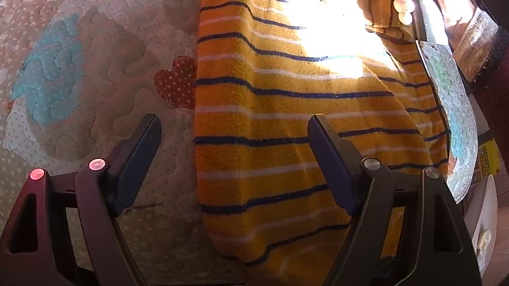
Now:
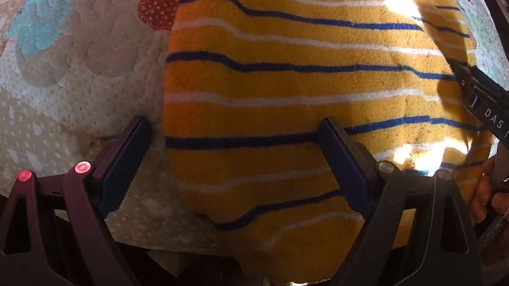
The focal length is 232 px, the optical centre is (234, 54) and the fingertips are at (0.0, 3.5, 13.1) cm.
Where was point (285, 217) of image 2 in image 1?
[290, 247]
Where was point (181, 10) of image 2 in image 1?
[201, 92]
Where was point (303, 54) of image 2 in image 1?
[300, 128]
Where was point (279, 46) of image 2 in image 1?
[281, 123]
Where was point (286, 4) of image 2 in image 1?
[284, 81]
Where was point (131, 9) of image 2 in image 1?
[148, 83]
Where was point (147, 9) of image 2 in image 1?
[164, 85]
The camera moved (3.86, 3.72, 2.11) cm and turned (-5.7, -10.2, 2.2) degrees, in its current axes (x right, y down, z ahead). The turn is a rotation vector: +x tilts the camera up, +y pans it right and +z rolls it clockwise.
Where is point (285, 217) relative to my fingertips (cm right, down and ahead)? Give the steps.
Same point in image 1: (290, 247)
Lens distortion: too large to triangulate
Depth by eye ≈ 10.0 cm
Right of the camera ≈ 2.7 cm
Down from the camera ≈ 8.7 cm
From the fingertips = (right, down, depth) - fingertips = (2.7, 8.7, 10.0) - (0.0, 3.5, 13.1) = (2.7, 5.2, -3.1) cm
Between the fingers? no
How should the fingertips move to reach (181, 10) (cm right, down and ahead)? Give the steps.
Same point in image 1: (201, 92)
Lens distortion: small
Corrected for the turn = (201, 92) rotated by (5.7, 10.2, -2.2) degrees = (244, 69)
Parallax in x = 244 - 181 = 63 px
Pixels from centre = 244 - 234 = 10 px
Depth = (focal length · move right - pixels from centre · move ahead) / parallax = (232 · 3.86 - 10 · 2.11) / 63 = (895.52 - 21.1) / 63 = 874.42 / 63 = 13.9 cm
Right of the camera = (x - centre x) · depth / focal length = (181 - 234) · 13.9 / 232 = -3.2 cm
Down from the camera = (y - centre y) · depth / focal length = (10 - 54) · 13.9 / 232 = -2.6 cm
From the fingertips = (right, down, depth) - fingertips = (-3.2, -2.6, 13.9) - (0.0, 3.5, 13.1) = (-3.2, -6.1, 0.8) cm
Between the fingers? no
